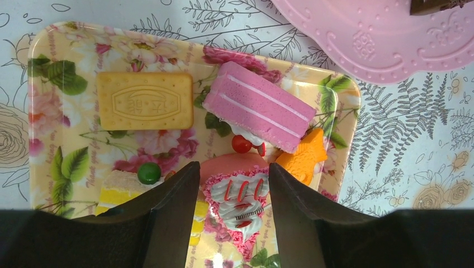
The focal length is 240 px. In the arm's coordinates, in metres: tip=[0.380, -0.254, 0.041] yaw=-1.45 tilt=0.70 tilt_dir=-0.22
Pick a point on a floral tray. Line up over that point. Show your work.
Floral tray: pixel (77, 151)
Spot straight below the gripper: (234, 166)
Error right in the image ≈ -0.096 m
Error up in the image ≈ 0.009 m
Image right, in the arm's axes = (cos(yaw), sin(yaw)) = (cos(-1.45), sin(-1.45)) = (0.121, -0.993)
Image up, in the arm's axes = (-sin(yaw), cos(yaw)) = (0.993, 0.121)
Move = error right · image right + error up · image up = -0.096 · (0.121, -0.993) + 0.009 · (0.993, 0.121) = (-0.003, 0.096) m
Goal = tip + move = (0.380, -0.254) + (-0.003, 0.096) = (0.377, -0.158) m
Distance to move = √((-0.003)² + 0.096²) = 0.096 m
Already lined up (within 0.02 m)? 0.096 ≥ 0.02, so no
